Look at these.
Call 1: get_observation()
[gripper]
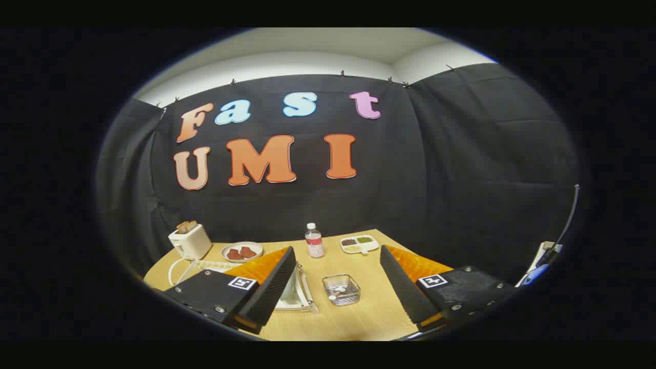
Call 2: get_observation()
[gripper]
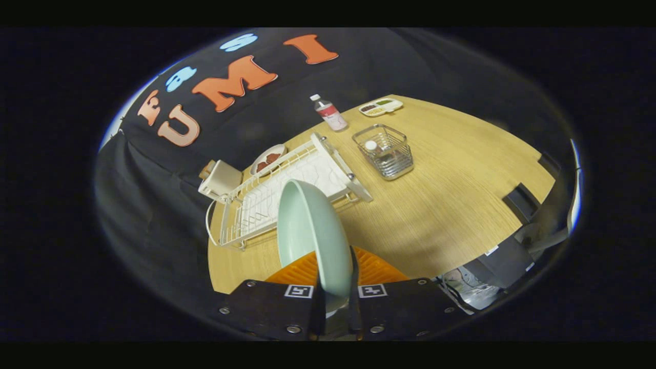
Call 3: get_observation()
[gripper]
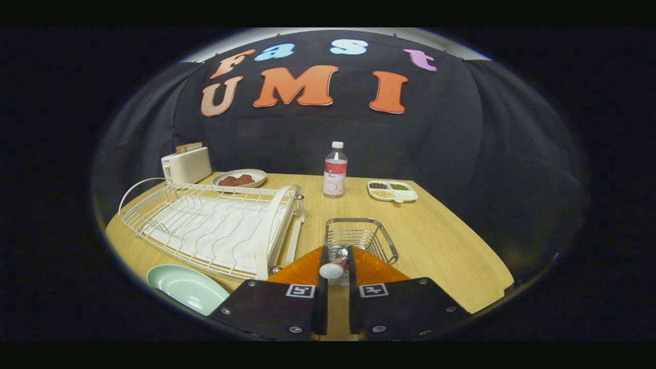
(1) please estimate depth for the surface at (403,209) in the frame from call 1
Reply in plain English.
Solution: Approximately 86.8 cm.
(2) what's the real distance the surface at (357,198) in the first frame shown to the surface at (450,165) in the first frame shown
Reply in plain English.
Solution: Close to 53.5 cm.
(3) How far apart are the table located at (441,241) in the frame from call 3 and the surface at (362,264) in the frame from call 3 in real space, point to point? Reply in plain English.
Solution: 27.9 cm
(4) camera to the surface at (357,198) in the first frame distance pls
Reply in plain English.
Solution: Approximately 83.7 cm.
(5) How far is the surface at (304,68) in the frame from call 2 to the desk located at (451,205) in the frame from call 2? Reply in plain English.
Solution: approx 74.2 cm
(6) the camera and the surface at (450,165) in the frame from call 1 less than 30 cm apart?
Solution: no
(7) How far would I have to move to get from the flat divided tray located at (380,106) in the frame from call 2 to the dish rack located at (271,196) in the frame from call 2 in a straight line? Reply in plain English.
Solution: Looks like 50.3 cm.
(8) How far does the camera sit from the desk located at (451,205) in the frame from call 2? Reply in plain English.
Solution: Close to 23.5 cm.
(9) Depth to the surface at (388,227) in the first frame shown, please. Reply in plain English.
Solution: That's 87.9 cm.
